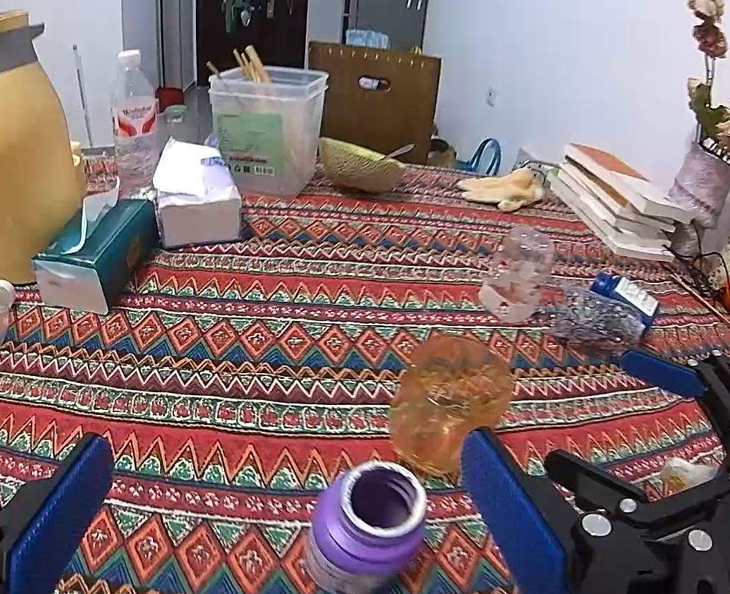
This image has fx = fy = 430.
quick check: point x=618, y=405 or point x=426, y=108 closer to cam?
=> point x=618, y=405
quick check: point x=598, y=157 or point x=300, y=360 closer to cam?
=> point x=300, y=360
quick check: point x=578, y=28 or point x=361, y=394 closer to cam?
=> point x=361, y=394
